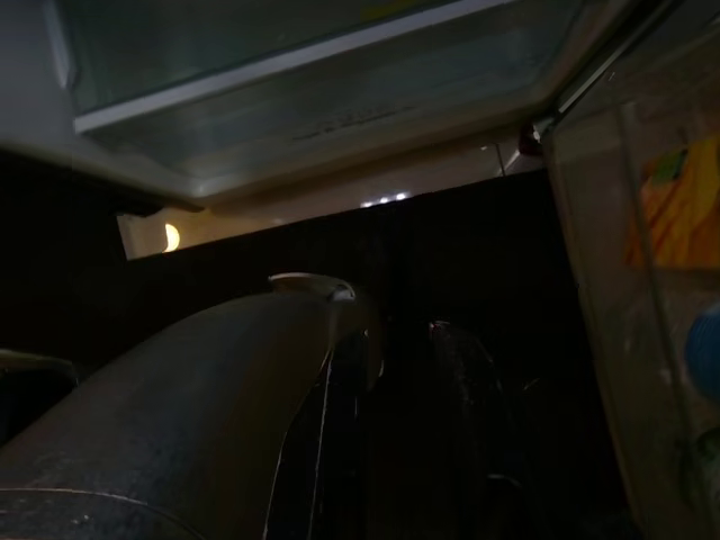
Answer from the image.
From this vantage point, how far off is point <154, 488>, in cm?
Approximately 9.9 cm.
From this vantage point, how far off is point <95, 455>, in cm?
Approximately 10.4 cm.
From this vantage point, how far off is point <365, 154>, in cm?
Approximately 58.0 cm.
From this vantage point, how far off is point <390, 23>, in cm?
Approximately 34.2 cm.
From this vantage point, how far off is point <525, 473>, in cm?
Approximately 6.7 cm.
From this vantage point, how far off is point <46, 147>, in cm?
Approximately 34.5 cm.
